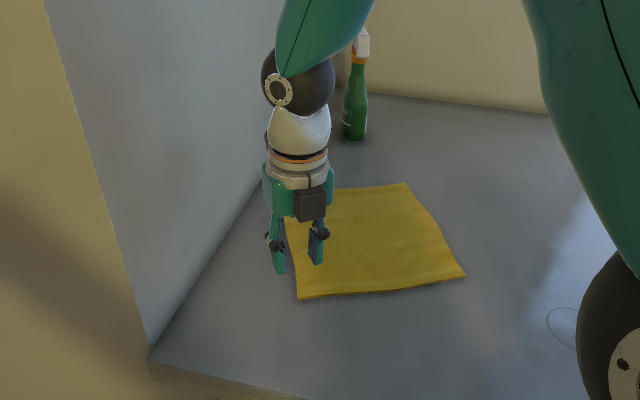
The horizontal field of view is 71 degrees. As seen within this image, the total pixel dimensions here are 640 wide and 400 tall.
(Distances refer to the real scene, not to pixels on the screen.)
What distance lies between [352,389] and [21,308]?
1.376 feet

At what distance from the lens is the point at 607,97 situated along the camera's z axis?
14.3 centimetres

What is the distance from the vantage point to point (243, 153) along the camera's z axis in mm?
736

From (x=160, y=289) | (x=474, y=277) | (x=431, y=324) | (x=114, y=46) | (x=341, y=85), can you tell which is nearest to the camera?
(x=114, y=46)

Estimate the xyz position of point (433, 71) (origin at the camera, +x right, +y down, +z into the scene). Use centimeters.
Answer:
(28.3, -32.0, 112.3)

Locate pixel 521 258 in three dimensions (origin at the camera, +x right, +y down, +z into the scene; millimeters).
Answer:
(309, 90, 692)

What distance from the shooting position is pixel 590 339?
0.521 ft

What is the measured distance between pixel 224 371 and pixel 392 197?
422 mm

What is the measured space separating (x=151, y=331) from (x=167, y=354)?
1.31 inches

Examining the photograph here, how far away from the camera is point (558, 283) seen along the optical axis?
652mm

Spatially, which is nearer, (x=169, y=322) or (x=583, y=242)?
(x=169, y=322)

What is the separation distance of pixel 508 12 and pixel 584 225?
1.720ft

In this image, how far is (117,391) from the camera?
0.631 m

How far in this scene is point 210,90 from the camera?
1.907 feet

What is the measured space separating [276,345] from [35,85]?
37.4 centimetres

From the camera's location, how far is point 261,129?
80.3 centimetres

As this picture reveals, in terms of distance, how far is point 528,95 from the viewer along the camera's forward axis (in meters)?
1.101

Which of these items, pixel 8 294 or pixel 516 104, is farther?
pixel 516 104

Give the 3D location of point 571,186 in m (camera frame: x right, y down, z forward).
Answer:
(0.479, -0.026, 0.858)

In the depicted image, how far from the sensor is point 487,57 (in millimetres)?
1073

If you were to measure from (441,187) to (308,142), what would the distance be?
465mm

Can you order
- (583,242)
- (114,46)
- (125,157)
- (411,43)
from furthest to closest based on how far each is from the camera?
(411,43) → (583,242) → (125,157) → (114,46)
